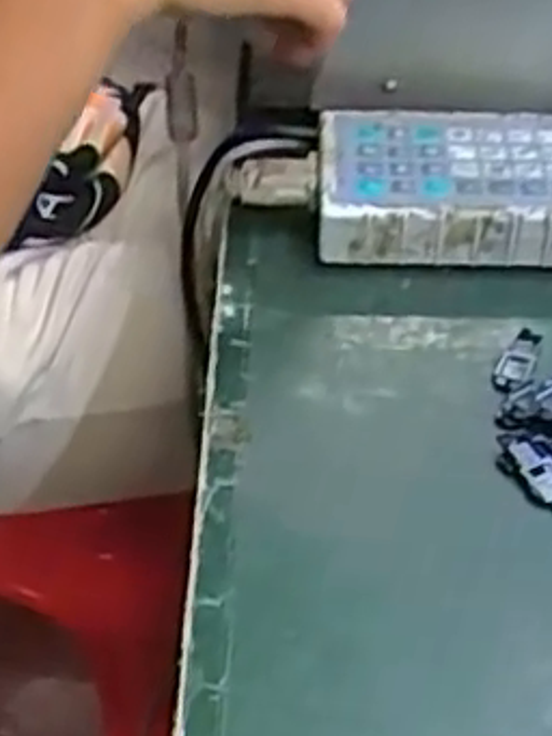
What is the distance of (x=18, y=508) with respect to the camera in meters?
0.821

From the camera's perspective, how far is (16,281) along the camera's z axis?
2.444ft

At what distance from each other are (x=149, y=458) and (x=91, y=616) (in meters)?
0.172

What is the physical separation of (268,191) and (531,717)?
0.294m

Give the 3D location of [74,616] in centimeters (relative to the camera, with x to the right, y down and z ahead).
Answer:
(-14.8, 18.1, 86.9)

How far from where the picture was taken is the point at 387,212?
1.777ft

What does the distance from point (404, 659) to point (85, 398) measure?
37.4 cm

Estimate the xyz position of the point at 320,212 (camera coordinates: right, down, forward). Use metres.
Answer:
(0.020, -0.068, 0.546)

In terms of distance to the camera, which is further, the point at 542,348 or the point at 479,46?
the point at 479,46

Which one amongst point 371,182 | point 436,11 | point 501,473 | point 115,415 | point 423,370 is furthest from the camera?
point 115,415

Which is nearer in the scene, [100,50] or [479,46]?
[100,50]

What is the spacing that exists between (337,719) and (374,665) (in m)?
0.024

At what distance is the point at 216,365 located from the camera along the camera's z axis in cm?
50.7

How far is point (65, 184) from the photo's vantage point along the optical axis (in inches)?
30.84

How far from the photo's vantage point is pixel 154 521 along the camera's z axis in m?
0.818

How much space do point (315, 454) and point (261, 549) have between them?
5.5 cm

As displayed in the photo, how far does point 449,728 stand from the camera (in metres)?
0.364

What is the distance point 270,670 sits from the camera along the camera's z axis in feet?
1.243

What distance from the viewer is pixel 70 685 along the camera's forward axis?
3.941 ft

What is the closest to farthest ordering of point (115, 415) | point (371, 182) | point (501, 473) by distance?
point (501, 473) < point (371, 182) < point (115, 415)

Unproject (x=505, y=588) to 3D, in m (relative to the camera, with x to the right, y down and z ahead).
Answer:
(0.079, 0.076, 0.409)

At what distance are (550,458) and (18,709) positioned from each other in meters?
0.896

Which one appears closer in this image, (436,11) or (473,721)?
(473,721)
